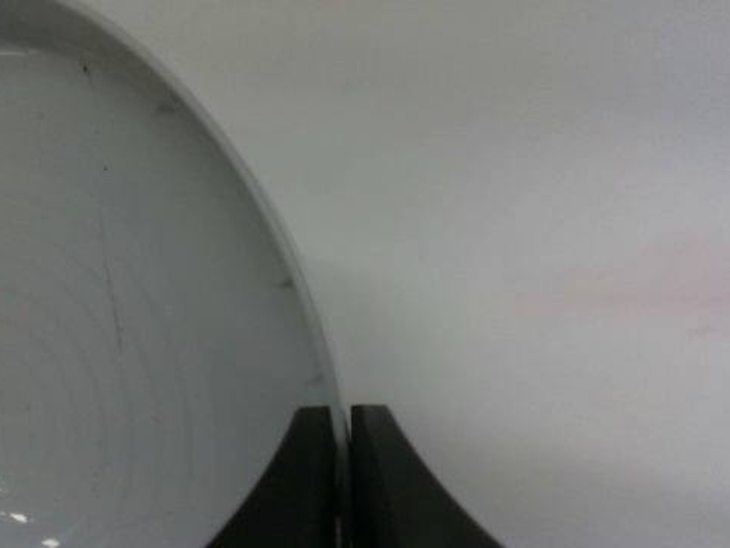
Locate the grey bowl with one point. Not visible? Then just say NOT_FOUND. [17, 305]
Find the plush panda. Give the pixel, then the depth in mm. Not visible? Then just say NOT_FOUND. NOT_FOUND
